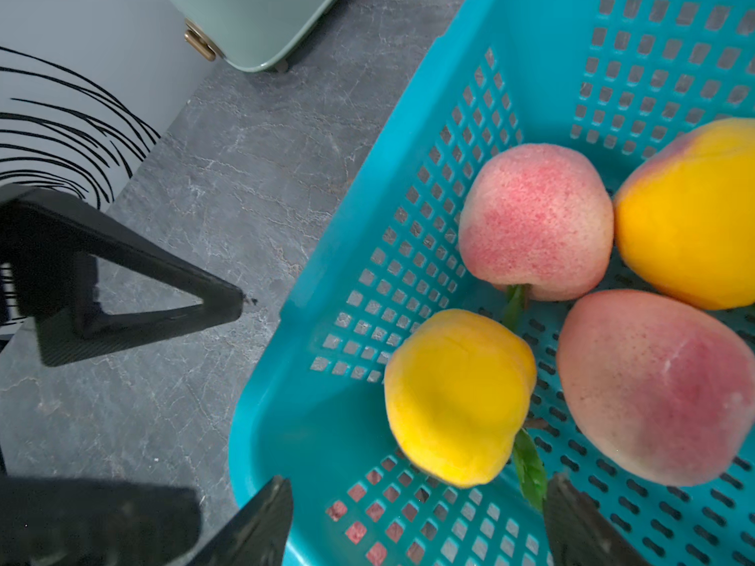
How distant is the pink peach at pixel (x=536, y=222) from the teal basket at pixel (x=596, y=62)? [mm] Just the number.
95
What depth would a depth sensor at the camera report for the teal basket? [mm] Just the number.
174
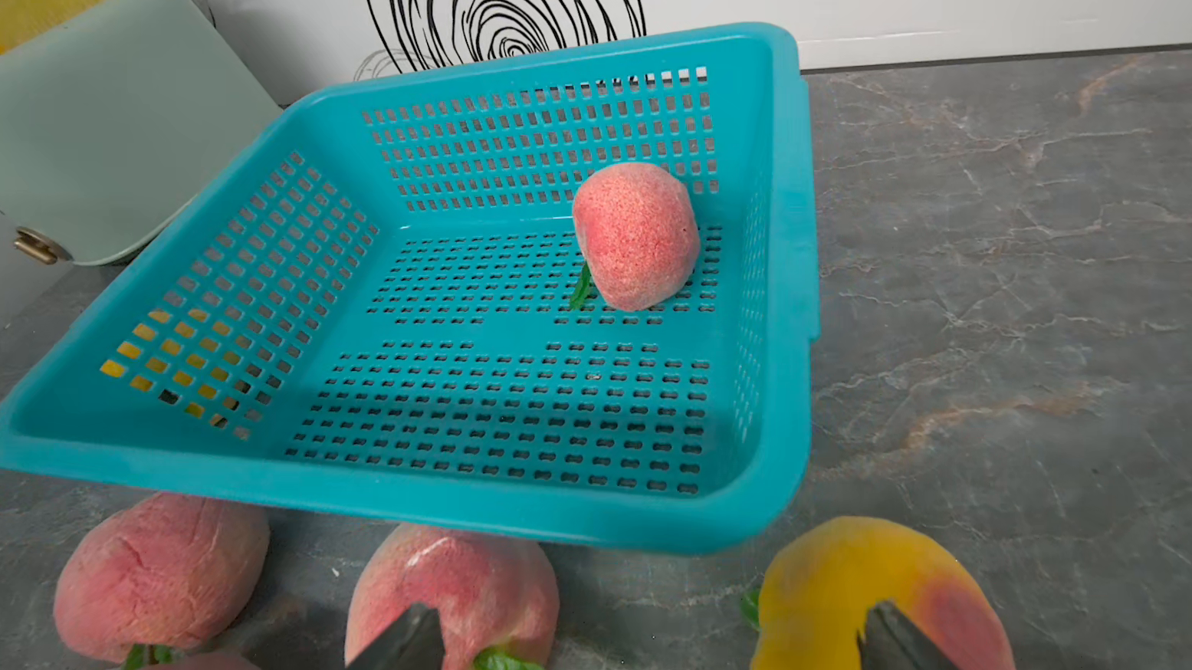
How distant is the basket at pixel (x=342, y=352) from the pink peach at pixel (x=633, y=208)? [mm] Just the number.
231
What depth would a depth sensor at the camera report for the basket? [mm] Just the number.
350
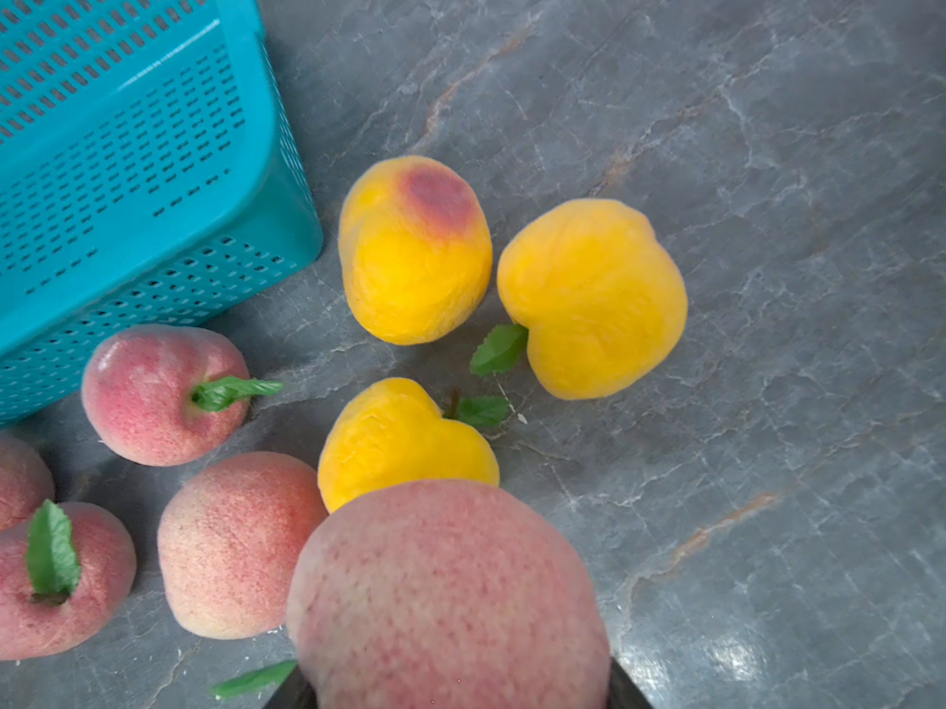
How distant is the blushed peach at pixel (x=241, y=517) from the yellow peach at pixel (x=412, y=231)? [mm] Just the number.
138
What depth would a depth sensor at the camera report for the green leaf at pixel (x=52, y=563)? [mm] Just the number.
222
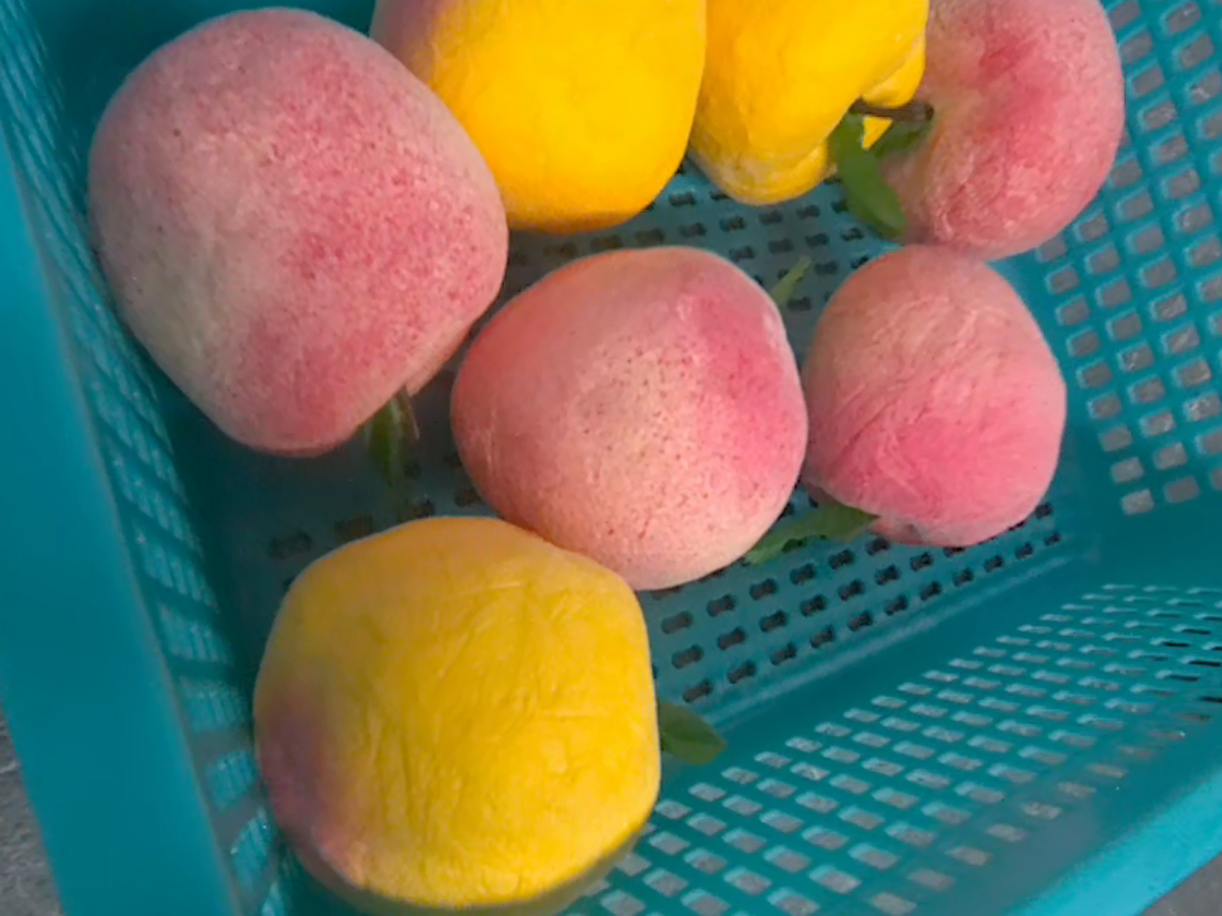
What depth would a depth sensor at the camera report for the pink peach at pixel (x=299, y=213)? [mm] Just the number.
162
